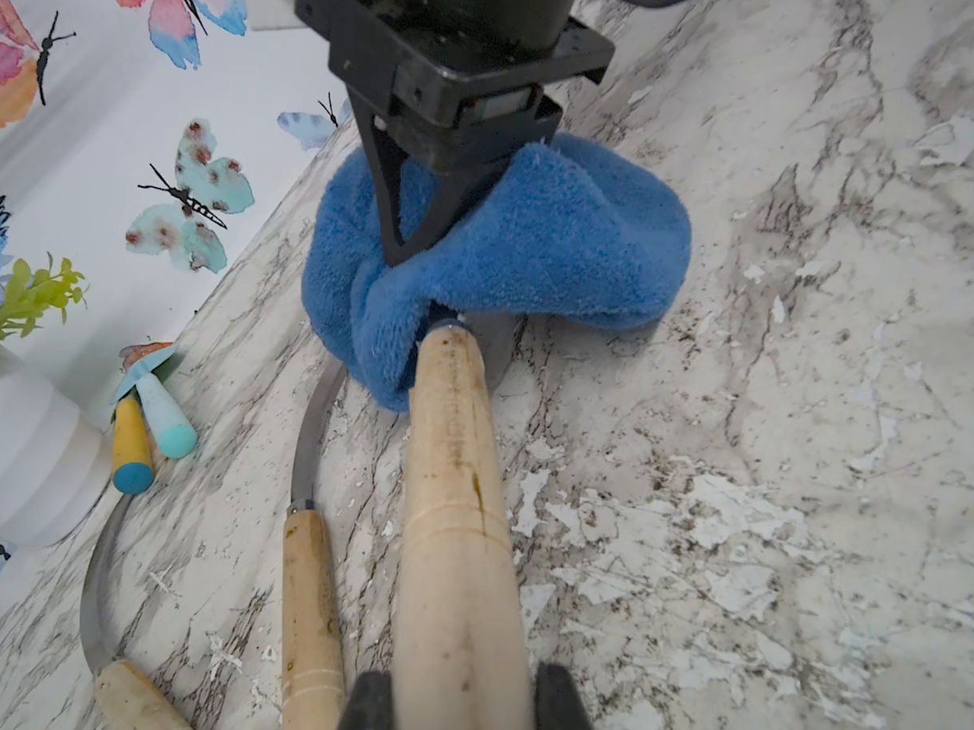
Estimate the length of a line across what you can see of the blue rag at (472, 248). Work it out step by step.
Physical span: about 15.5 cm
Edges: (305, 309), (659, 181)
Span in the image = sqrt((659 - 305)^2 + (309 - 181)^2) = 376 px
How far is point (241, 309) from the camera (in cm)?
47.8
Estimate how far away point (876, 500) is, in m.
0.155
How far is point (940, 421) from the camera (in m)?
0.157
